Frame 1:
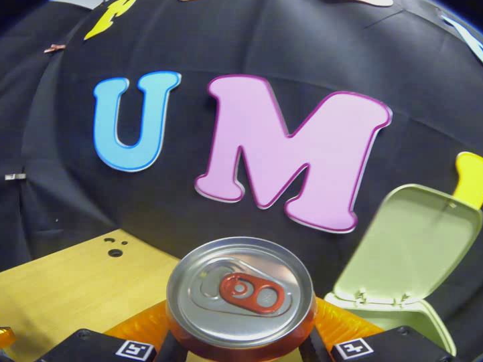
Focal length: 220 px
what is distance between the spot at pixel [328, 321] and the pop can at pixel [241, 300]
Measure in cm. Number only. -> 6
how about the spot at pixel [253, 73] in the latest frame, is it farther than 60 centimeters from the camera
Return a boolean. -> False
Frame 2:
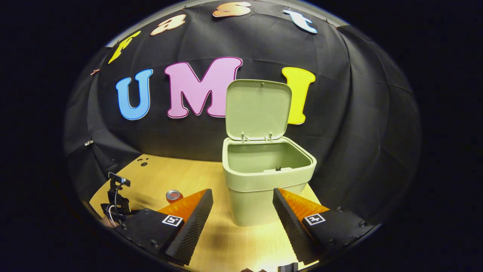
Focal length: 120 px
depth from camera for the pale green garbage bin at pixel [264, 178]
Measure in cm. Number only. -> 19
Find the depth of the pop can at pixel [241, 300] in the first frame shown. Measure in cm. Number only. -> 7
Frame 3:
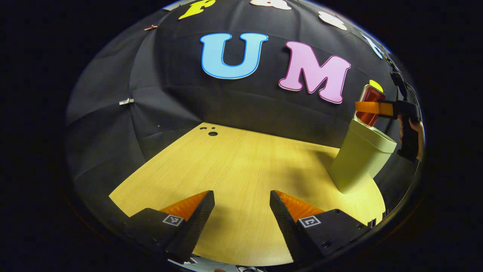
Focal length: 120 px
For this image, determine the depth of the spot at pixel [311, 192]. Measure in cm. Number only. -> 34
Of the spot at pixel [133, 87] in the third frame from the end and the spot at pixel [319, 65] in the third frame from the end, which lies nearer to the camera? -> spot at pixel [319, 65] in the third frame from the end
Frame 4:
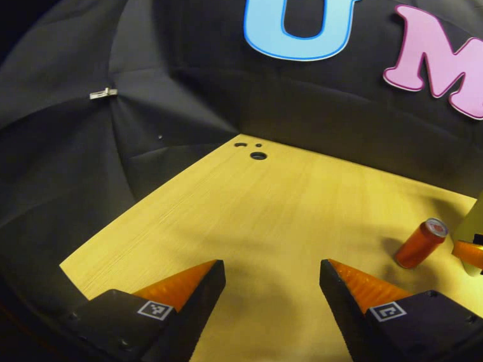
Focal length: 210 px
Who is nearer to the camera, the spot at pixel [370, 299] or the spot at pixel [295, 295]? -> spot at pixel [370, 299]
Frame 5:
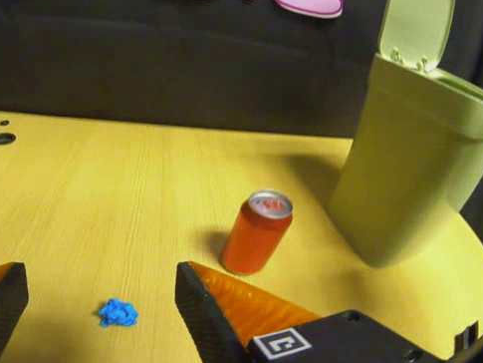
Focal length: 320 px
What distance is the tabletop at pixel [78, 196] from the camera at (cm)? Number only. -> 43
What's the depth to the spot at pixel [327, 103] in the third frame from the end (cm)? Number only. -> 49
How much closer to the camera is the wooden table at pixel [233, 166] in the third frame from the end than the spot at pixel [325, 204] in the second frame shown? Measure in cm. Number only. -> 11
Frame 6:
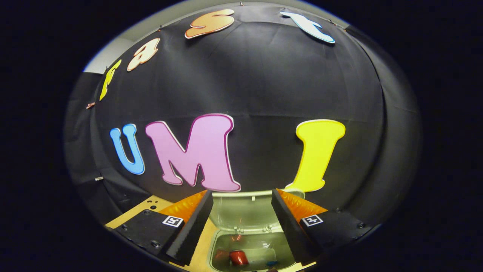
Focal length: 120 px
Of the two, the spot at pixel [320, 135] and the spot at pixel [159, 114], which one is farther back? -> spot at pixel [159, 114]
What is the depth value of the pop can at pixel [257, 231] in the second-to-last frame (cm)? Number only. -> 35
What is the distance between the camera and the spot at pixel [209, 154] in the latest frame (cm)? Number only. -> 35
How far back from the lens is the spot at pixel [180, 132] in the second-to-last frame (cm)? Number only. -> 68
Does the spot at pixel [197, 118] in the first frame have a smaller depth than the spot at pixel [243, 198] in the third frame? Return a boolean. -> False
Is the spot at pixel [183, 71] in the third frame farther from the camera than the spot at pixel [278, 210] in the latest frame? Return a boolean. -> True
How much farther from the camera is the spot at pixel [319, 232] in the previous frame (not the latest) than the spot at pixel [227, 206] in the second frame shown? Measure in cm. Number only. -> 11
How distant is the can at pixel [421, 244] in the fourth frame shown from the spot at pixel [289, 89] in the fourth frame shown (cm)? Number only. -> 55
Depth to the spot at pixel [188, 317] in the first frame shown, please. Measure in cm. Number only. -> 7
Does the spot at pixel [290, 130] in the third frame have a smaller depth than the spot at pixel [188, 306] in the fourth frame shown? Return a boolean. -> False
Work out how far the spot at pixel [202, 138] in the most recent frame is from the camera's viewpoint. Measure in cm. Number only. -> 34
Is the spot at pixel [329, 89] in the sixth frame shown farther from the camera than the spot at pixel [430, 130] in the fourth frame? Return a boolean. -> False
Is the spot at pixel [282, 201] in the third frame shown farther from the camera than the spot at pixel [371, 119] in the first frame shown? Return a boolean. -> False
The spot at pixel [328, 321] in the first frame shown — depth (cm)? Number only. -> 8
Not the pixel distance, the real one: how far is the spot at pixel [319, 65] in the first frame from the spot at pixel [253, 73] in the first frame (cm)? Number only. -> 13
